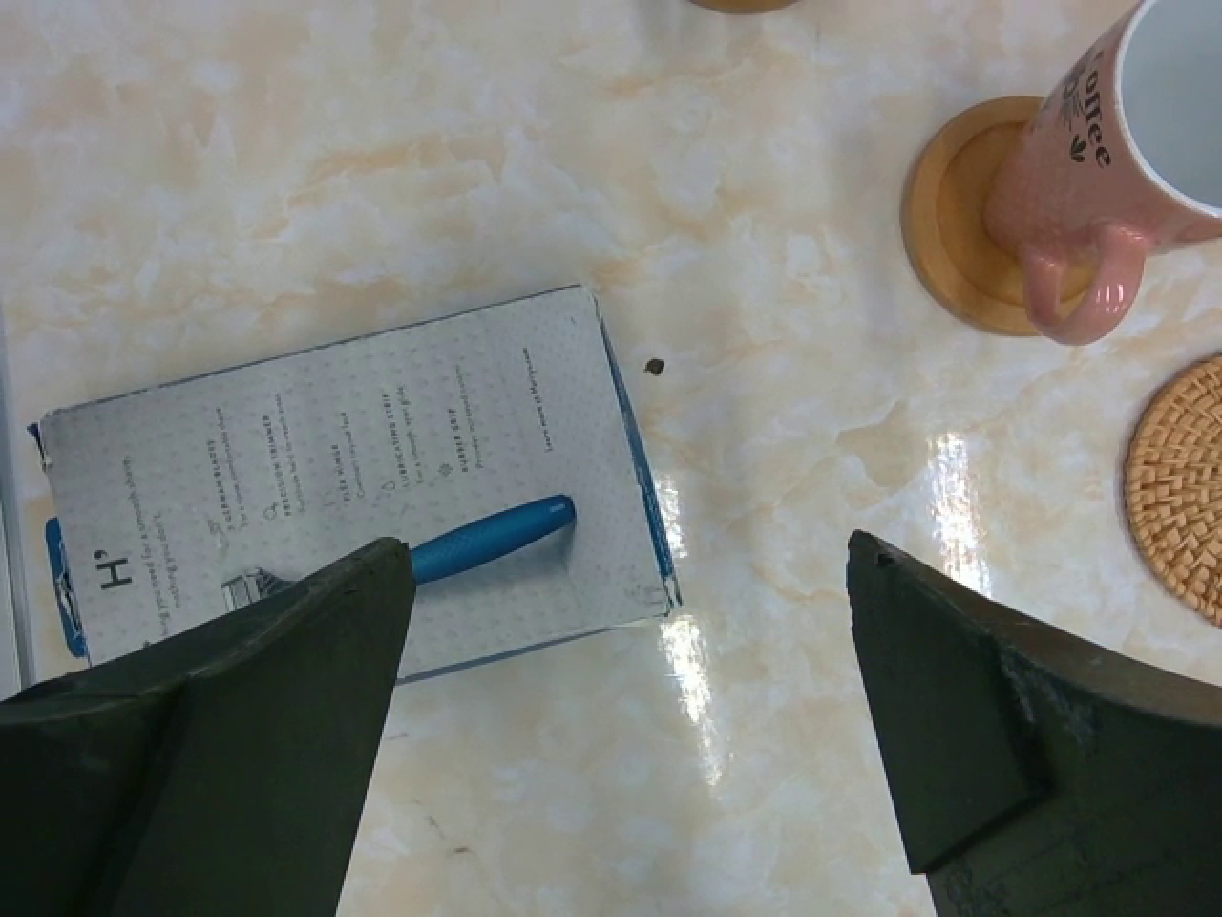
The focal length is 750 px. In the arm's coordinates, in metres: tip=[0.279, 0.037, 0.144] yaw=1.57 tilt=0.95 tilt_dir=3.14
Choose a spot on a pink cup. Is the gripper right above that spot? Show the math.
Pink cup: pixel (1110, 180)
Going straight down, the gripper lands at: (626, 542)
Gap right in the image: about 0.130 m
Gap up in the image: about 0.097 m
Image right, in the arm's axes = (cos(yaw), sin(yaw)) = (cos(1.57), sin(1.57)) = (0.001, 1.000)
Image up, in the arm's axes = (-sin(yaw), cos(yaw)) = (-1.000, 0.001)
Move = gap right * image right + gap up * image up = 0.130 * (0.001, 1.000) + 0.097 * (-1.000, 0.001) = (-0.097, 0.130) m
New position = tip + move = (0.279, 0.037) + (-0.097, 0.130) = (0.182, 0.167) m
Length of the move = sqrt((-0.097)^2 + 0.130^2) = 0.162 m
Lined up (within 0.02 m)? 0.162 >= 0.02, so no
